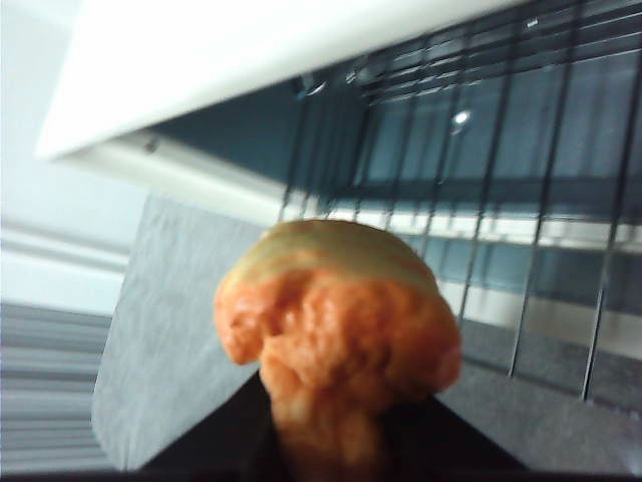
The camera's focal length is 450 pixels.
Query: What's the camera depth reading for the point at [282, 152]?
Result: about 10.7 in
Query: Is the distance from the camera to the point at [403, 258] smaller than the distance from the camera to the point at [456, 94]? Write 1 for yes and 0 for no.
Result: 1
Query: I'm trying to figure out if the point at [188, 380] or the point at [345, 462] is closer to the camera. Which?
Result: the point at [345, 462]
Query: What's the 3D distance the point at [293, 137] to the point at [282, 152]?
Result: about 0.5 in
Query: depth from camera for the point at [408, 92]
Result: about 11.6 in
